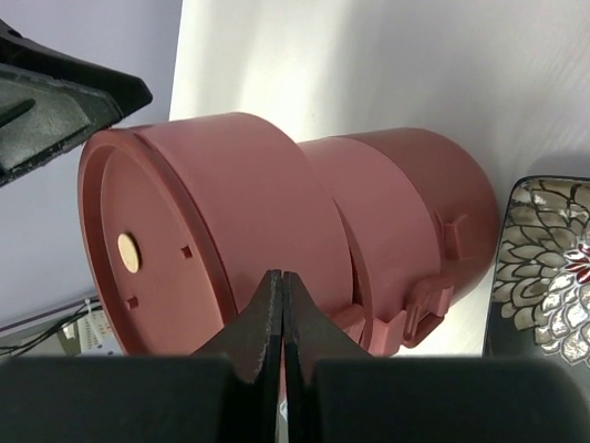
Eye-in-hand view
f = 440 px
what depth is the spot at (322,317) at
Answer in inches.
Looks like 4.0 in.
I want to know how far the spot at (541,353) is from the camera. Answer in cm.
Approximately 29.8 cm.
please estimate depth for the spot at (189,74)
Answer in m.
Around 0.562 m.
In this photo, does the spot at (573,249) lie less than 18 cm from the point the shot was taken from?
no
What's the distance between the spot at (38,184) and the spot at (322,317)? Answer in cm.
roughly 64.4 cm
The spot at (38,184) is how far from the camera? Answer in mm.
It's about 616 mm away.
